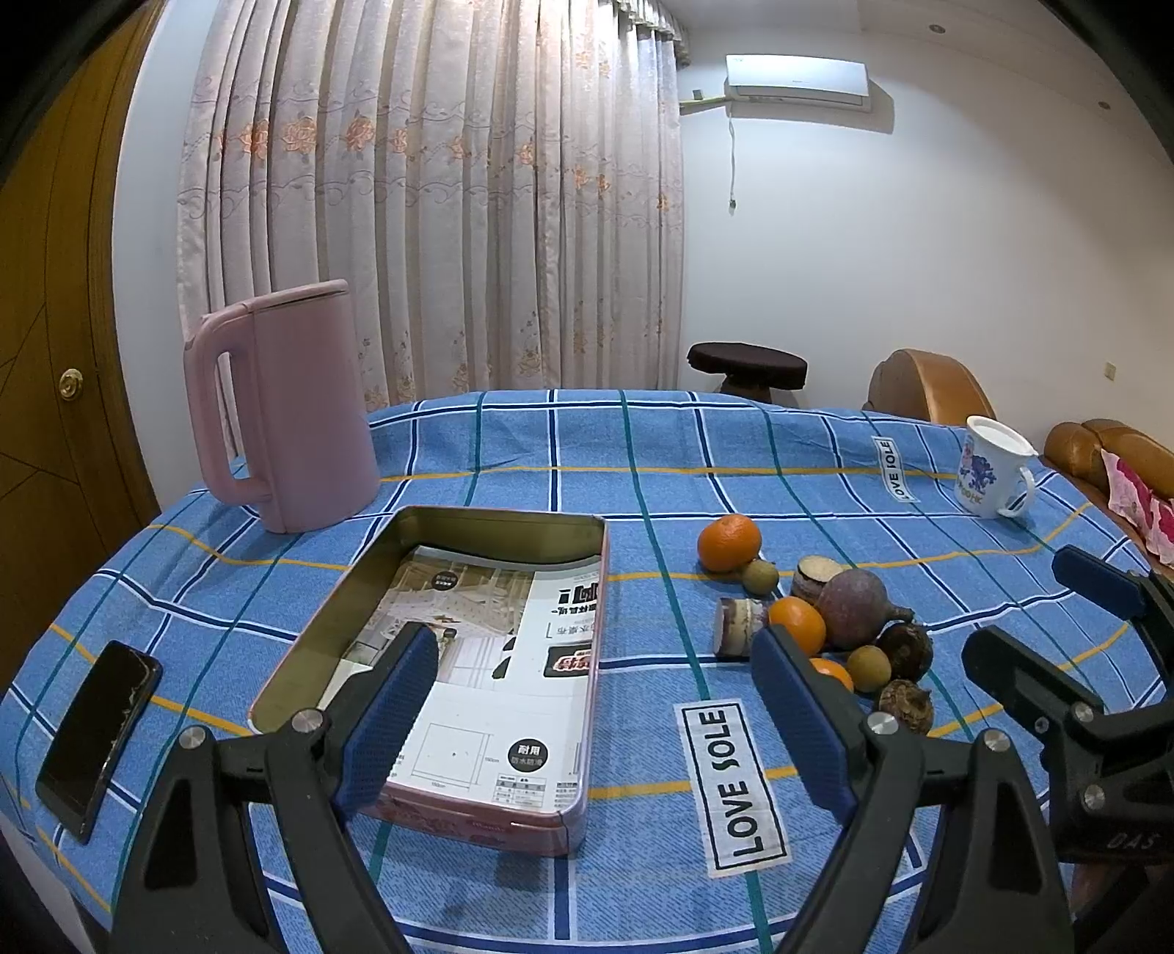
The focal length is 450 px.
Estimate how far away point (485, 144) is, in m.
1.01
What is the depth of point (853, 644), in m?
0.22
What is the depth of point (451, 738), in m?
0.19
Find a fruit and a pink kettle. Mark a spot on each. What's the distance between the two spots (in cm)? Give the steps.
Fruit: at (727, 544), depth ≈ 29.4 cm
Pink kettle: at (291, 349), depth ≈ 29.1 cm
Gap in the image plane ≈ 36.7 cm
Depth gap = 29.4 - 29.1 = 0.3 cm
Straight-line distance = √(gap in the image plane² + depth gap²) = √(36.7² + 0.3²) = 36.7 cm
